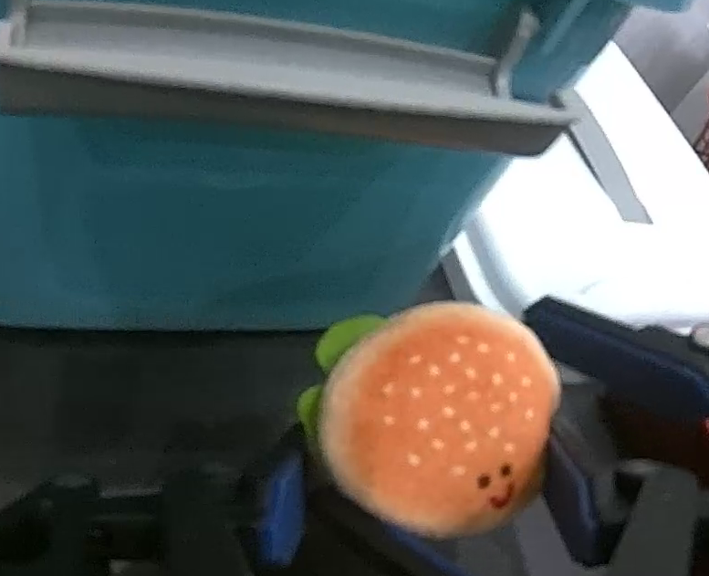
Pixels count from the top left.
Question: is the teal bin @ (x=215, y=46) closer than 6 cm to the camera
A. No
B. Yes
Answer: A

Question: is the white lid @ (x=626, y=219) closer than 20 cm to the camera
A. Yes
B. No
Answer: B

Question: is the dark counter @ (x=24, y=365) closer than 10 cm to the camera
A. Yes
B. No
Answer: B

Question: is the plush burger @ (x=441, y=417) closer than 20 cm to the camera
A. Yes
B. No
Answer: A

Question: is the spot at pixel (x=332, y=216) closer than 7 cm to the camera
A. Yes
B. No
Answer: B

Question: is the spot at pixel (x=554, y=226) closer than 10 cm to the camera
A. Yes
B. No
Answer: B

